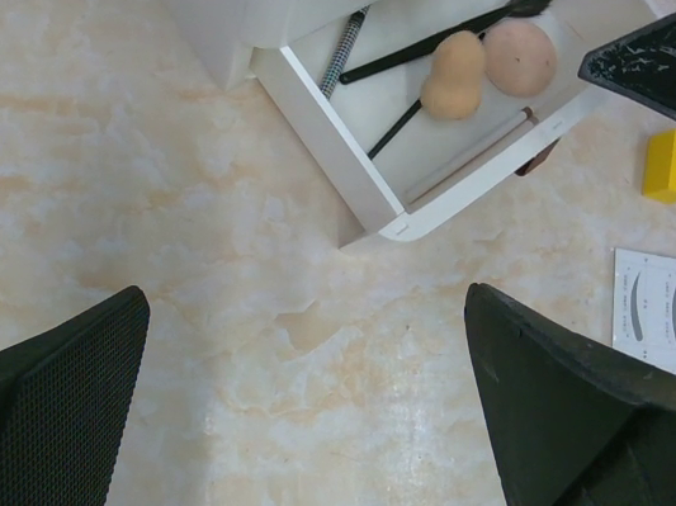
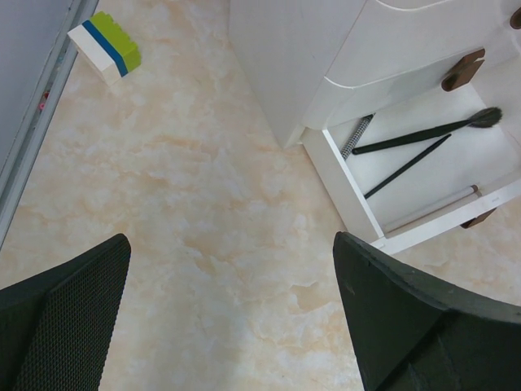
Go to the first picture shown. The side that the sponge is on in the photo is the right.
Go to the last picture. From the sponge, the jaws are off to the right as seen in the photo.
